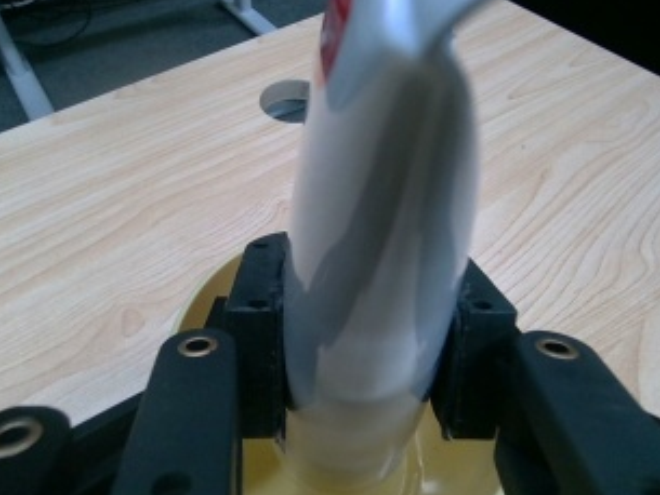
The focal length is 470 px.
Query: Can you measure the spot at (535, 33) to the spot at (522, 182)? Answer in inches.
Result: Approximately 7.3in.
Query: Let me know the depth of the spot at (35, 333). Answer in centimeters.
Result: Approximately 21.5cm.
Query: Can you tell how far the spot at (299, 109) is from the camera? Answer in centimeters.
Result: Approximately 32.7cm.
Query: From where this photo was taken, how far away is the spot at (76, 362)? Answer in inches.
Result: Approximately 8.2in.
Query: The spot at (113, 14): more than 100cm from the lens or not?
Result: Yes.
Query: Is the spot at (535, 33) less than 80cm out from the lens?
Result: Yes.
